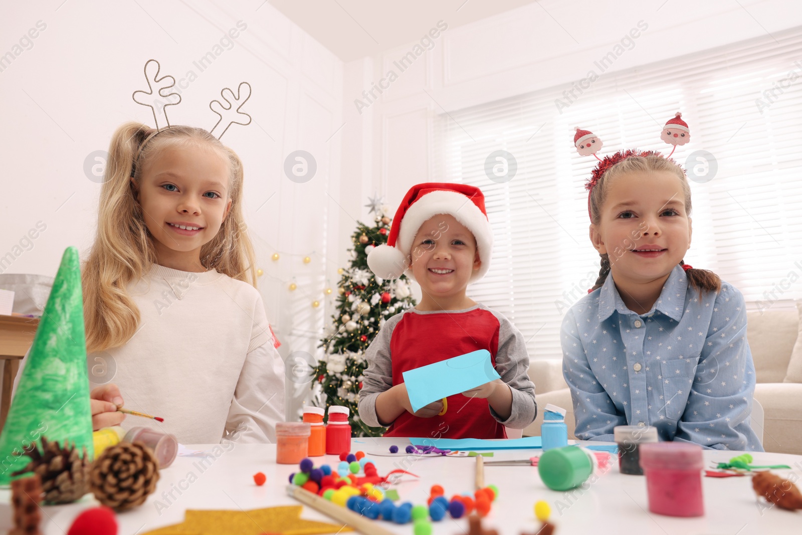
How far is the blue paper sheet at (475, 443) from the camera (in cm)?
94.9
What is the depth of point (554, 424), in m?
0.83
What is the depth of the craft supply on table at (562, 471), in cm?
55.3
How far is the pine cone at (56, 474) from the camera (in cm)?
46.4
